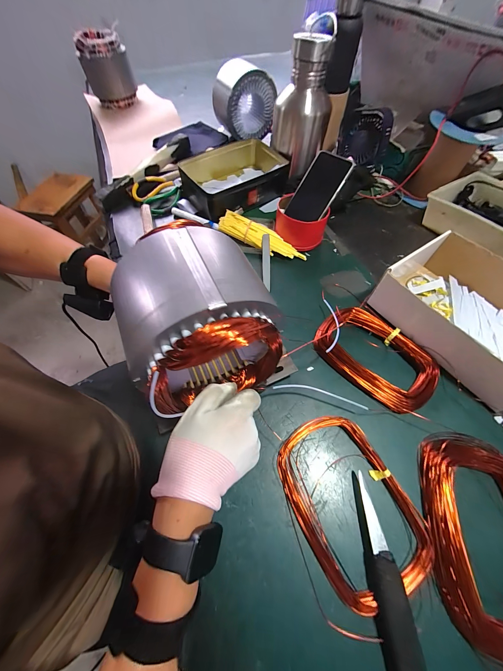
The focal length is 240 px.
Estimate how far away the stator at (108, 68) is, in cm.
81.4
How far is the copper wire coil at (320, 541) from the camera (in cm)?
28.0
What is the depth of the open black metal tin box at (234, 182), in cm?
55.5
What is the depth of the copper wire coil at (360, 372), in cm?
36.6
